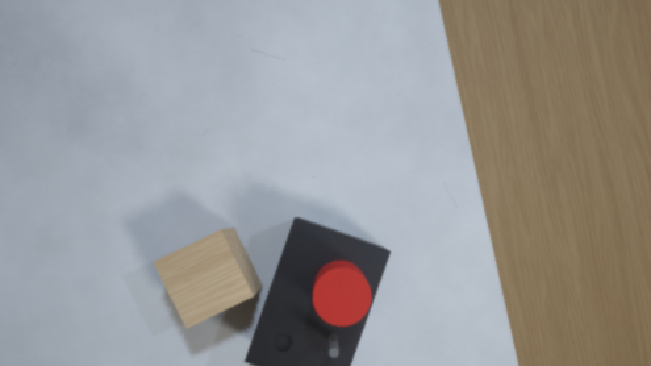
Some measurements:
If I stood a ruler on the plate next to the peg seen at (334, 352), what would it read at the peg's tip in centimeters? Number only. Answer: 2.7
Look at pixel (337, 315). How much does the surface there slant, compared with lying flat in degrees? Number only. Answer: 0
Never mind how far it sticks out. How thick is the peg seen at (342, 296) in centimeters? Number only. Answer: 2.6
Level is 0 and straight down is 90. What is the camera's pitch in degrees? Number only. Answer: 87
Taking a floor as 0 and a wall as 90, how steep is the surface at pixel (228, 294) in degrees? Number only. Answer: 0
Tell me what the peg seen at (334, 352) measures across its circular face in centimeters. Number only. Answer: 0.4
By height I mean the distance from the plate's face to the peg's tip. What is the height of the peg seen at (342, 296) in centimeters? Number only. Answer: 3.2
